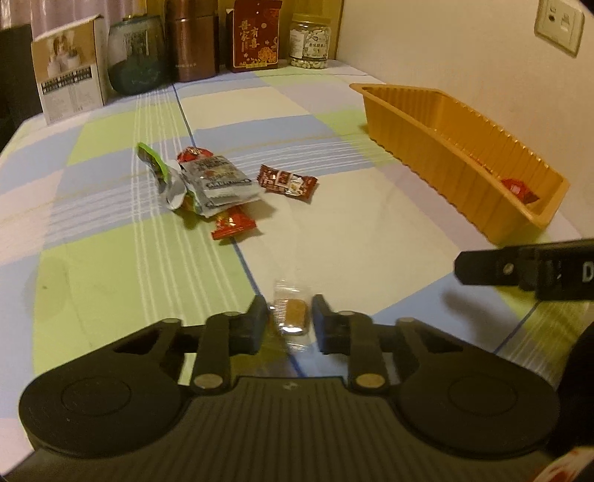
How far apart, point to point, are the silver packet at 215,183 and the dark jar at 136,57? [centimeters]
approximately 41.6cm
Is the silver packet at 215,183 less than 10cm from the camera? Reply YES or NO.
NO
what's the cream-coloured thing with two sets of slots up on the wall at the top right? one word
outlet
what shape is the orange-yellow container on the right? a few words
long, open rectangular tray
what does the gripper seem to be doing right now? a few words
picking up a wrapped candy
